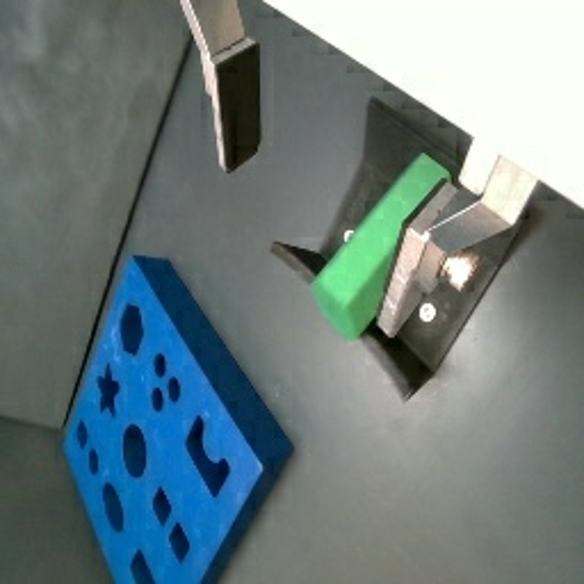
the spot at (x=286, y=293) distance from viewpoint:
33.8 centimetres
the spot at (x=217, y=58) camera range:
12.3 centimetres
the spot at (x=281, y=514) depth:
33.6 centimetres
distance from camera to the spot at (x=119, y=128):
42.5 centimetres
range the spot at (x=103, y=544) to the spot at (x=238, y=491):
21.7 centimetres
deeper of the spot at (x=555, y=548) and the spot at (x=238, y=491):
the spot at (x=238, y=491)
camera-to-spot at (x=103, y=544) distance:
40.5 centimetres
